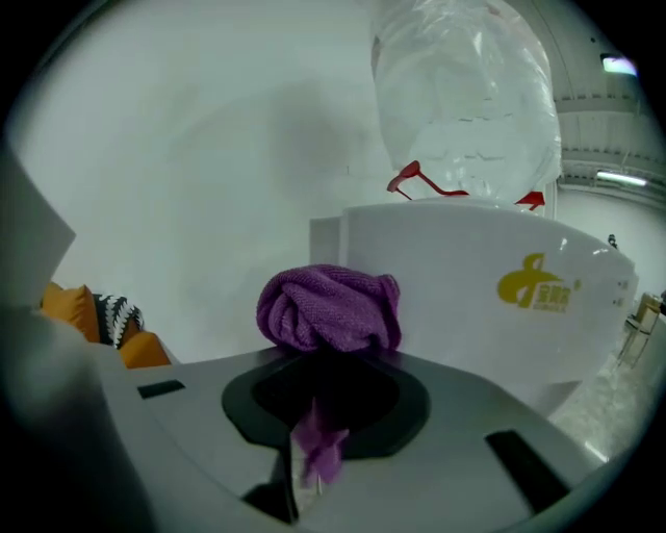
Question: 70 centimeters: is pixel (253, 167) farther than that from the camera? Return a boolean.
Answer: False

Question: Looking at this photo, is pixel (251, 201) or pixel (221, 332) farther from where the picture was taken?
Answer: Pixel (221, 332).

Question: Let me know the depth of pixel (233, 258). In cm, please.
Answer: 33.8 centimeters.

